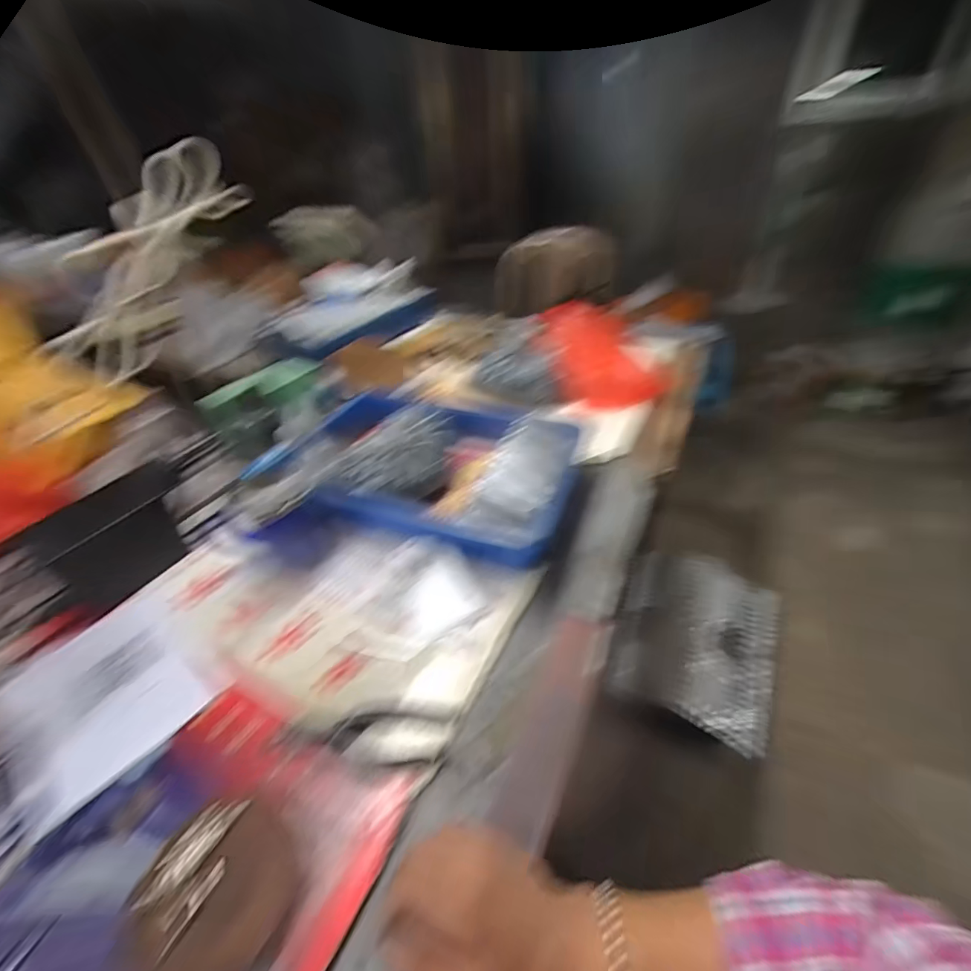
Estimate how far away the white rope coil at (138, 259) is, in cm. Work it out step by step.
Endpoints: (203, 137), (74, 357)
Physical size ≈ 32.4 cm
Apparent size = √((203 - 74)² + (357 - 137)²) = 255 px
Focal length ≈ 420 px
Distance from the camera = focal length · physical size / apparent size = 420 · 32.4 / 255 = 53.4 cm
